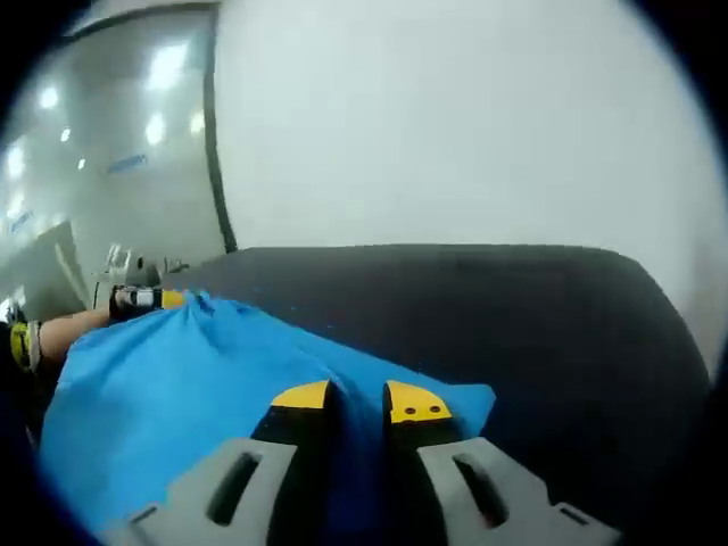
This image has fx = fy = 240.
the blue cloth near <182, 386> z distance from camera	12.9 centimetres
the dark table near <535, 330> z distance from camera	12.4 centimetres
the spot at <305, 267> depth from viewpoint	39.0 centimetres
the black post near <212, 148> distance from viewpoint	83.2 centimetres
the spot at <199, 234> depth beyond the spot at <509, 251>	62.0 centimetres
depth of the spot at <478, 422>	7.6 centimetres
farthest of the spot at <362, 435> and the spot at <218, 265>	The spot at <218, 265>
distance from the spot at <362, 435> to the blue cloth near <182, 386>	14.4 centimetres
